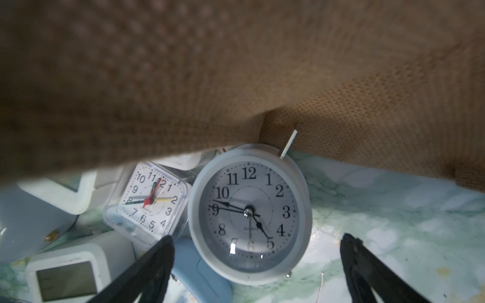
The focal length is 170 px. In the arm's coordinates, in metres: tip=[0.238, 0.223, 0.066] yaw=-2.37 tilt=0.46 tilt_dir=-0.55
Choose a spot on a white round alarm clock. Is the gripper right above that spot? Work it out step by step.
White round alarm clock: at (249, 212)
Where the gripper would land: (254, 229)
Gap right in the picture ≈ -0.004 m
Gap up in the picture ≈ 0.011 m
Picture right, in the arm's axes = (cos(yaw), sin(yaw)) = (cos(-2.37), sin(-2.37)) = (-0.717, -0.697)
Picture up, in the arm's axes = (-sin(yaw), cos(yaw)) = (0.697, -0.717)
Move = gap right × picture right + gap up × picture up = -0.004 × (-0.717, -0.697) + 0.011 × (0.697, -0.717) = (0.011, -0.005) m
Goal = tip + move = (0.238, 0.223) + (0.011, -0.005) = (0.249, 0.218) m
Length of the move = √(0.011² + (-0.005)²) = 0.012 m
Lined up (within 0.02 m)? 0.012 < 0.02, so yes
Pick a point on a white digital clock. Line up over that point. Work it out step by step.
White digital clock: at (66, 278)
Where the gripper would land: (254, 229)
Gap right in the picture ≈ -0.168 m
Gap up in the picture ≈ -0.057 m
Picture right, in the arm's axes = (cos(yaw), sin(yaw)) = (cos(-2.37), sin(-2.37)) = (-0.717, -0.697)
Picture up, in the arm's axes = (-sin(yaw), cos(yaw)) = (0.697, -0.717)
Move = gap right × picture right + gap up × picture up = -0.168 × (-0.717, -0.697) + (-0.057) × (0.697, -0.717) = (0.081, 0.158) m
Goal = tip + move = (0.238, 0.223) + (0.081, 0.158) = (0.319, 0.381) m
Length of the move = √(0.081² + 0.158²) = 0.178 m
Already lined up (within 0.02 m)? 0.178 ≥ 0.02, so no
